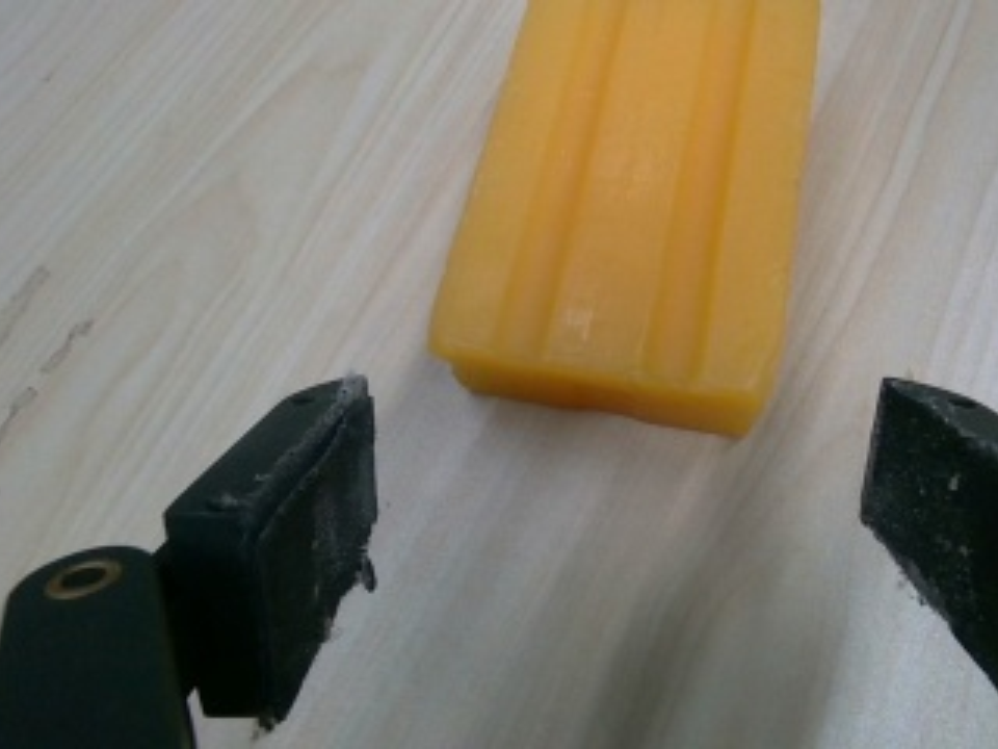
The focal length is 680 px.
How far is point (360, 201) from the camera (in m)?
0.192
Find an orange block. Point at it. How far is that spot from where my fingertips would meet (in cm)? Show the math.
Where the fingertips would meet: pixel (619, 419), depth ~ 11.4 cm
Orange block: pixel (634, 201), depth ~ 14.0 cm
Ahead = object depth - fingertip depth = 14.0 - 11.4 = 2.6 cm
Right of the fingertips ~ 0.5 cm
Down from the fingertips ~ -4.3 cm
Total distance = sqrt(ahead**2 + right**2 + down**2) = sqrt(2.6**2 + 0.5**2 + (-4.3)**2) = 5.0 cm
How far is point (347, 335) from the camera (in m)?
0.177
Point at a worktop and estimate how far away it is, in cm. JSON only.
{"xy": [135, 188], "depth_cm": 20.6}
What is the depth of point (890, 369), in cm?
15.4
